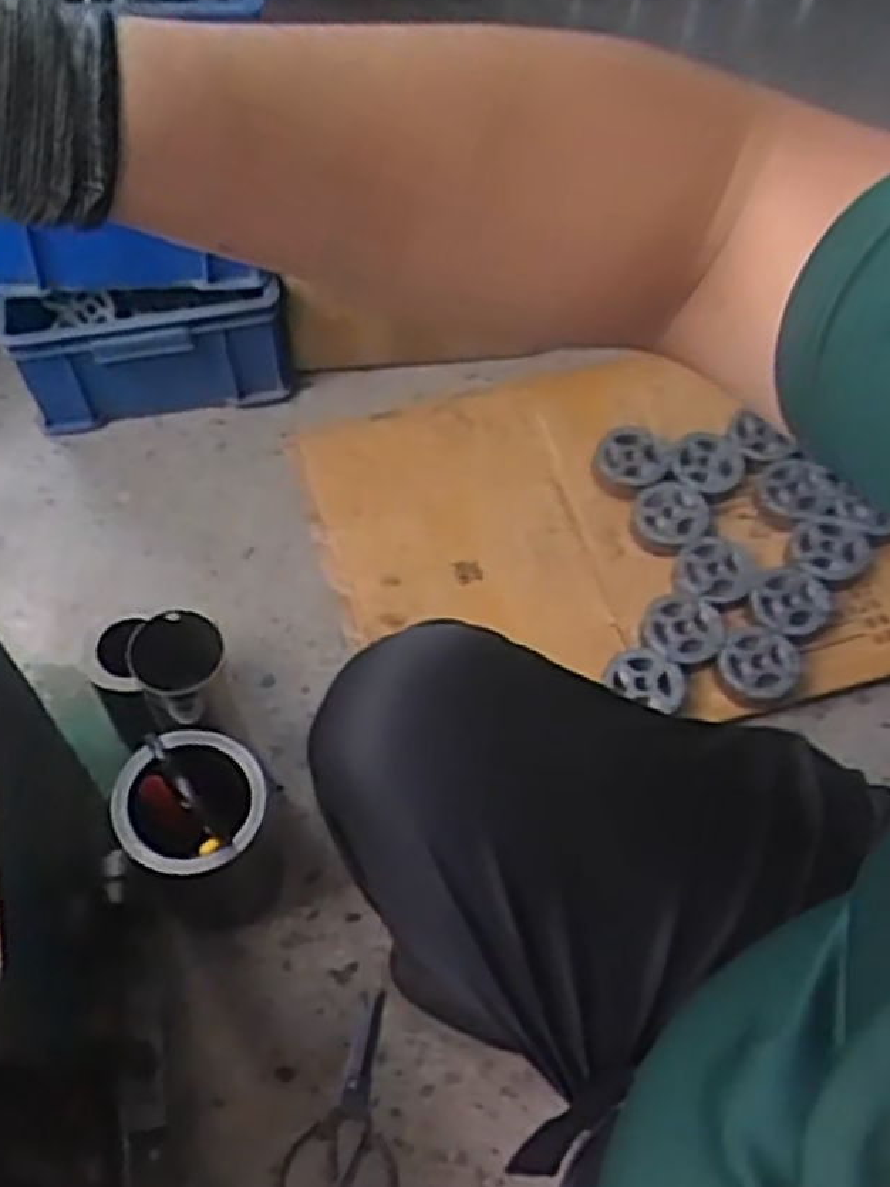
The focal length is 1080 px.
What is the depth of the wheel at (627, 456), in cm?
116.4
